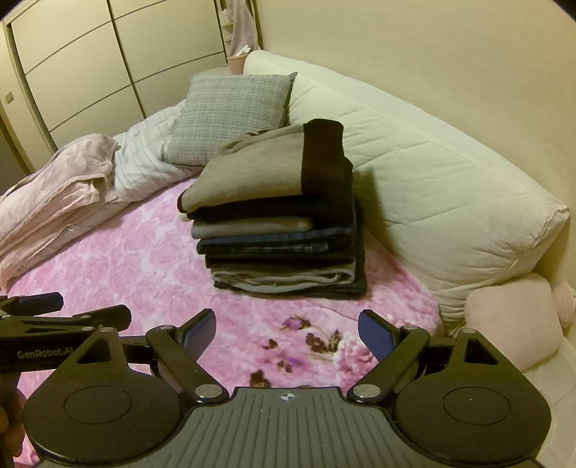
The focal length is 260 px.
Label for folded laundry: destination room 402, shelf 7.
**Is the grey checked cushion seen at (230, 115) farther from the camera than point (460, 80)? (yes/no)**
Yes

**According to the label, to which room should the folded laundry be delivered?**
Room 402

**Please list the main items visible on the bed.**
Folded fabric stack, cushions, rumpled bedding

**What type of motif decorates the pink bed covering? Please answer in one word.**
Floral

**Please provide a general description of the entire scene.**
The photo shows a bedroom viewed from above a black gripper. A neat pile of dark and earth-toned fabric rests on a bed, with soft furnishings around it. Pale panelled doors and a plain wall form the background.

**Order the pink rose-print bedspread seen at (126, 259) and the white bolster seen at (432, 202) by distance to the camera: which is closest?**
The closer one is the white bolster.

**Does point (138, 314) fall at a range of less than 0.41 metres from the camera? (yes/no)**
No

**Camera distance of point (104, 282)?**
About 0.693 metres from the camera.

